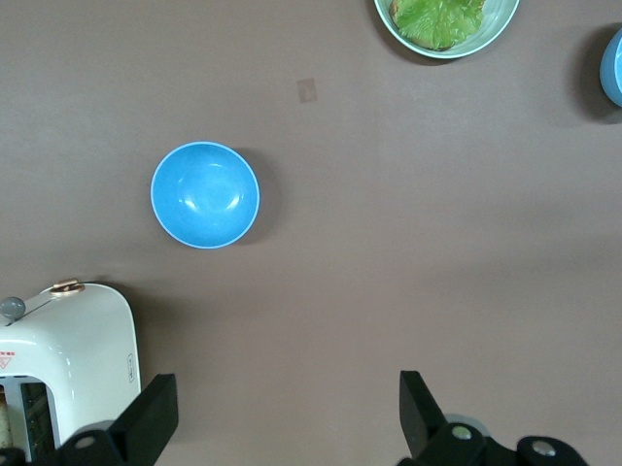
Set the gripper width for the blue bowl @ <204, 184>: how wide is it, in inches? approx. 5.3 inches
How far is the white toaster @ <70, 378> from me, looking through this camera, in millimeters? approx. 397 millimeters
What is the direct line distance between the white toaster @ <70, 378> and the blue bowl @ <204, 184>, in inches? approx. 10.8 inches
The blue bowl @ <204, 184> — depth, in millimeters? approx. 518 millimeters
